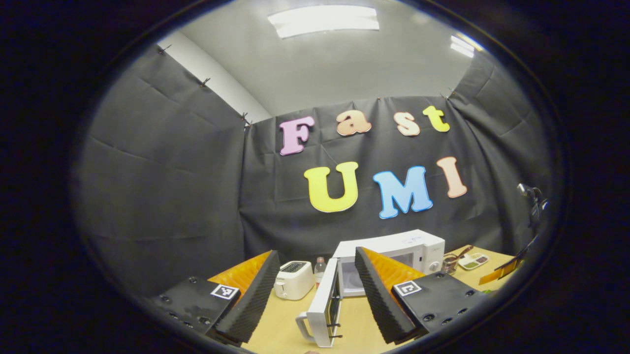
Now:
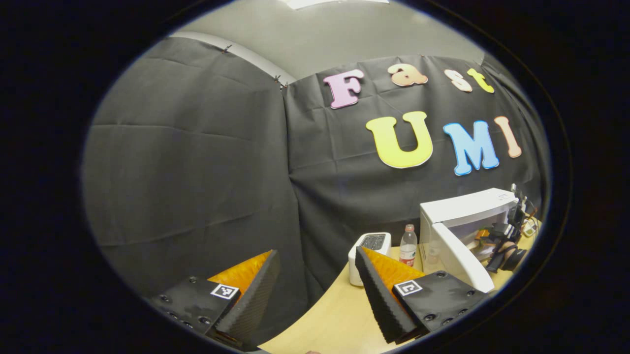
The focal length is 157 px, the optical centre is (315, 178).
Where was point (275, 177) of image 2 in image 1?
[226, 210]
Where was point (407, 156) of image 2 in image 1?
[334, 202]
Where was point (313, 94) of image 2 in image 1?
[268, 138]
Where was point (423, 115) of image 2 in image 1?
[355, 165]
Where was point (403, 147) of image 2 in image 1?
[332, 194]
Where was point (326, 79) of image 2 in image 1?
[281, 125]
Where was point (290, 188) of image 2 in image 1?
[238, 219]
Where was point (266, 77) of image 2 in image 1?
[233, 115]
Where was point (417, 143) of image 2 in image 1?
[344, 191]
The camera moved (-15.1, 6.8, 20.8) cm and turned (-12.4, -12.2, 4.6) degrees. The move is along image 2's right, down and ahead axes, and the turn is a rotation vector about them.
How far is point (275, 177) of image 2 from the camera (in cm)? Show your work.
Match in image 1: (226, 210)
Lens distortion: too large to triangulate
Depth ≈ 81.7 cm
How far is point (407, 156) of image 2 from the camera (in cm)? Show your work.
Match in image 1: (334, 202)
Lens distortion: too large to triangulate
Depth ≈ 69.9 cm
